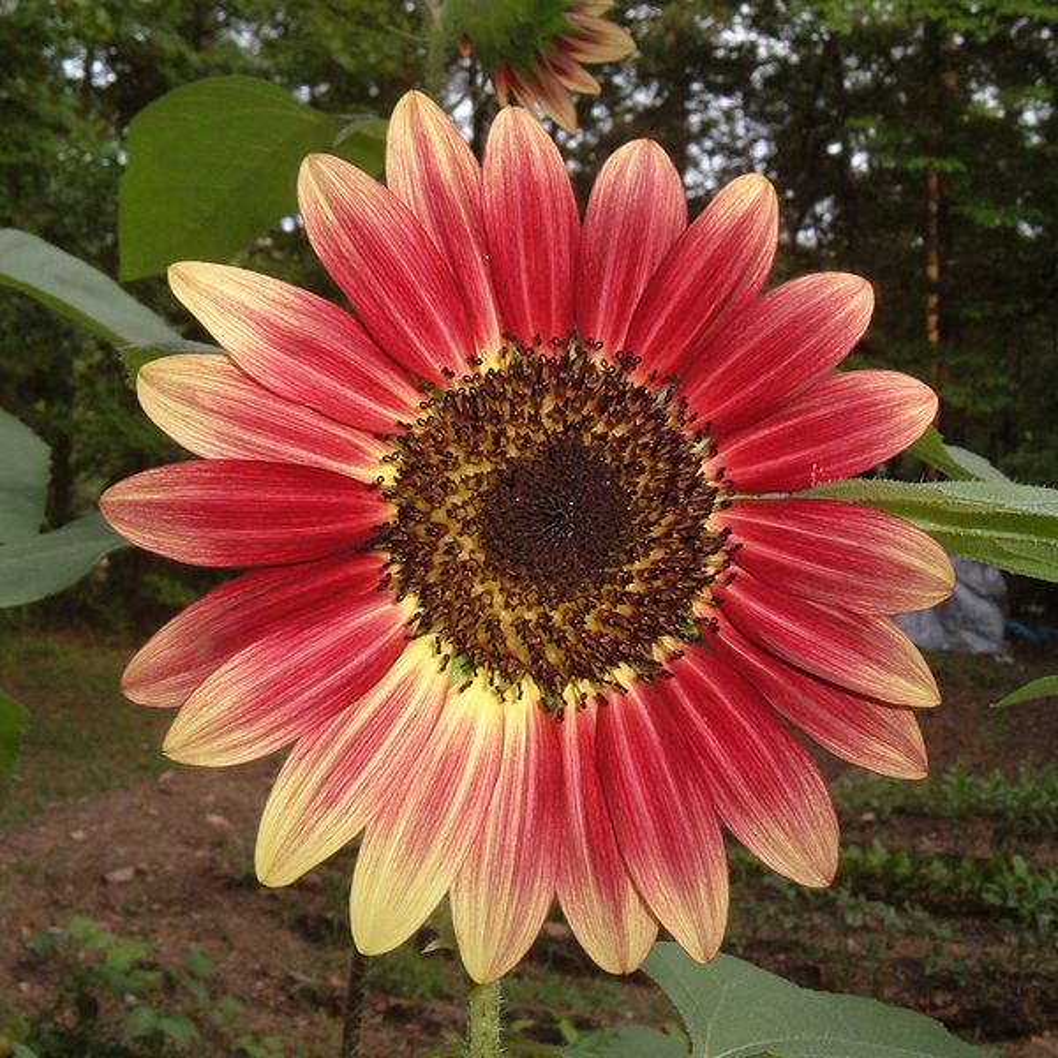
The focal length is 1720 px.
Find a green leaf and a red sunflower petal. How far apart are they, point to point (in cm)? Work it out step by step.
Green leaf: pixel (224, 170), depth ~ 40.6 cm
Red sunflower petal: pixel (244, 514), depth ~ 26.6 cm
Difference in the image plane ~ 8.7 cm
Depth difference = 40.6 - 26.6 = 14.0 cm
Straight-line distance = sqrt(difference in the image plane**2 + depth difference**2) = sqrt(8.7**2 + 14.0**2) = 16.5 cm
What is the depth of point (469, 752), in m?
0.295
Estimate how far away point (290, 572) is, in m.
0.278
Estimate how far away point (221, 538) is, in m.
0.264
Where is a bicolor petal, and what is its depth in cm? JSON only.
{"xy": [512, 849], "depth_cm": 28.1}
